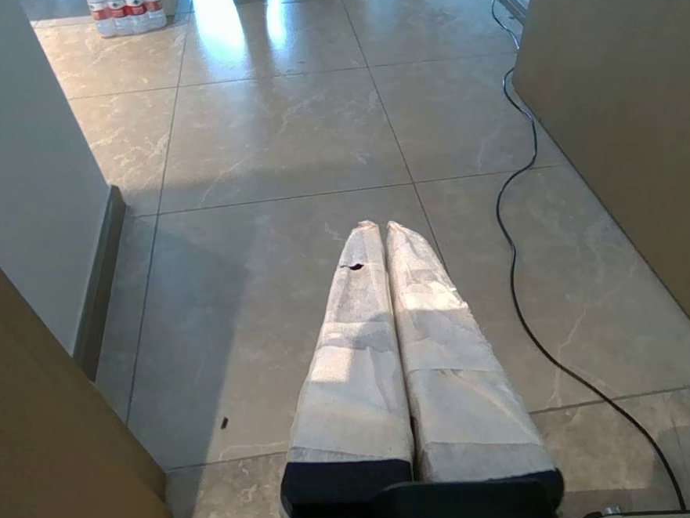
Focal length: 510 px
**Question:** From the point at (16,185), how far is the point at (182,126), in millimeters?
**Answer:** 739 millimeters

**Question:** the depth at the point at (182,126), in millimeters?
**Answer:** 1445 millimeters

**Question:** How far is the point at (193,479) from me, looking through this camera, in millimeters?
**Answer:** 759 millimeters

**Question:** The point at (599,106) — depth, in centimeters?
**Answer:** 111.8 centimeters

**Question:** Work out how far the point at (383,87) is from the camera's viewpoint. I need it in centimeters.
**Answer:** 156.3 centimeters

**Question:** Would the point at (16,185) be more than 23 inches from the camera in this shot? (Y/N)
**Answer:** Y

